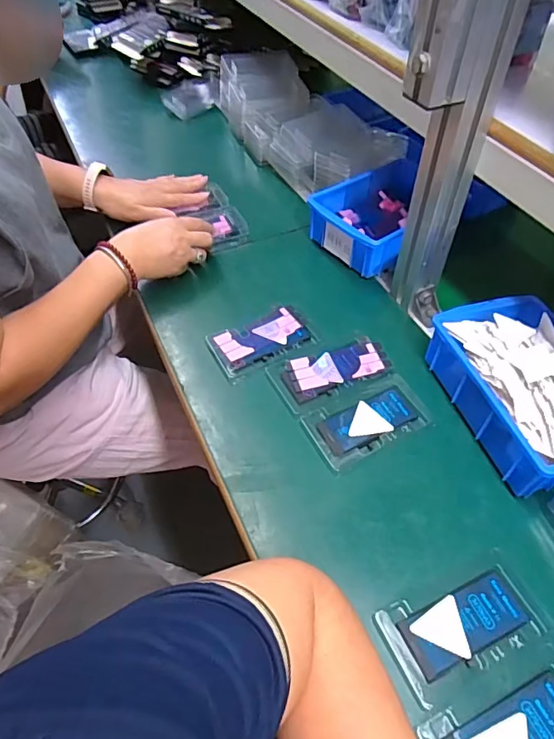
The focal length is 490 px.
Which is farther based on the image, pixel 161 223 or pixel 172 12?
pixel 172 12

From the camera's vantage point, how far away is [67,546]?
22.28 inches

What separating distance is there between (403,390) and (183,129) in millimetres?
728

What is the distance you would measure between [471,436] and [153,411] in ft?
1.516

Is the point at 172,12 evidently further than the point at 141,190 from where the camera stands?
Yes

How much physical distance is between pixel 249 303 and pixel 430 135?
278 millimetres

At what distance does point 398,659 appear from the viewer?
1.252 feet

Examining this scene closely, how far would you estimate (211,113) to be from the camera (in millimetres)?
964

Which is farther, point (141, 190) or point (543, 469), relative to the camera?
point (141, 190)

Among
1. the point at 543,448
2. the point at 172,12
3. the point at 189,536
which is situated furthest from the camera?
the point at 189,536

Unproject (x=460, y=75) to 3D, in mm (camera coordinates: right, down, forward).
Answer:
(155, -248, 416)

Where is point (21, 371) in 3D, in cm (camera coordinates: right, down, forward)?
(-26.9, 0.2, 51.8)

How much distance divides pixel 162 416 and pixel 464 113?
56.2 centimetres

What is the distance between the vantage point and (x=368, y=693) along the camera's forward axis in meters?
0.316

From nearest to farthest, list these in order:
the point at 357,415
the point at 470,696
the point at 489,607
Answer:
the point at 470,696 → the point at 489,607 → the point at 357,415

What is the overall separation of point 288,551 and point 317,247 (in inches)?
16.81

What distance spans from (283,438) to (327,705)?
244 mm

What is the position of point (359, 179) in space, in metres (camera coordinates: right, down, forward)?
(0.117, -0.271, 0.703)

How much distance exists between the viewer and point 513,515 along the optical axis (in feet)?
1.494

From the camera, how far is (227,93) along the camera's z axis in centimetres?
91.4

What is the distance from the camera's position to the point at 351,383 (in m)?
0.543

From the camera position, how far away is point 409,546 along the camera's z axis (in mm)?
438

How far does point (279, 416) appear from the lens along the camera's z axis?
1.715 ft
